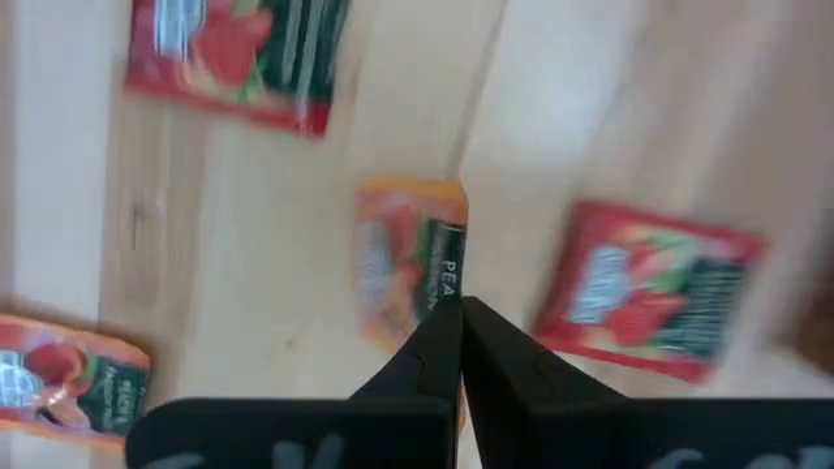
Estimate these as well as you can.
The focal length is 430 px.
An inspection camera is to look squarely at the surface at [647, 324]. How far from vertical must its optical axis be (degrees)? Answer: 1
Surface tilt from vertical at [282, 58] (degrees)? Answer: 90
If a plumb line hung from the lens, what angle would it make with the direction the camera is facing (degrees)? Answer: 15
